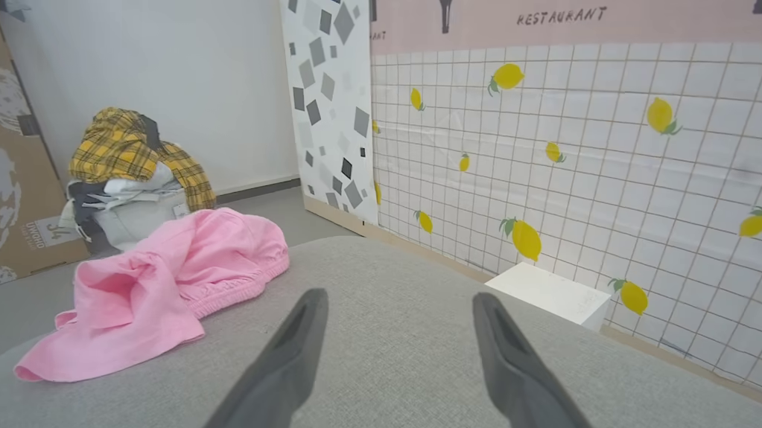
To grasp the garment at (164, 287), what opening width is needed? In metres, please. Probably around 0.096 metres.
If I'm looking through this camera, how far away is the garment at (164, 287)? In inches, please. That's 12.6 inches.
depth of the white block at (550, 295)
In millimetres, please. Maybe 780 millimetres.
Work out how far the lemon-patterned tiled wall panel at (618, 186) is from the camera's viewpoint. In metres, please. Approximately 0.690 metres.
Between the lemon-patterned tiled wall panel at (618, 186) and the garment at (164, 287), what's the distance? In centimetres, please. Straight line: 75.2 centimetres.
